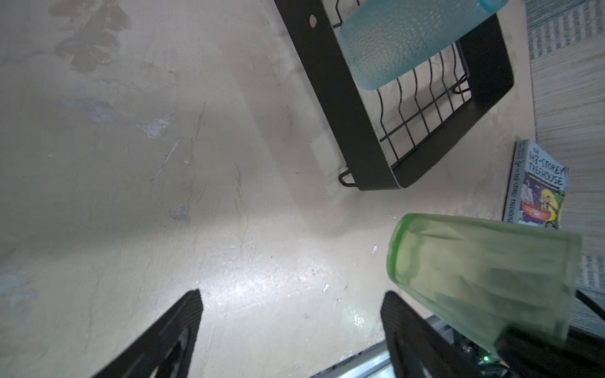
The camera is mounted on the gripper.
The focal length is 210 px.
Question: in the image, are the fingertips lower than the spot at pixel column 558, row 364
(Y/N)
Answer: N.

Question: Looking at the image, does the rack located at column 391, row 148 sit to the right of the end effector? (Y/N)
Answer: Y.

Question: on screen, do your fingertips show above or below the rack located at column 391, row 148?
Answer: In the photo, the fingertips are below the rack located at column 391, row 148.

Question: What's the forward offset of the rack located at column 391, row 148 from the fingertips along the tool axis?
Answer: For the fingertips to be even with the rack located at column 391, row 148, the arm must advance 212 mm.

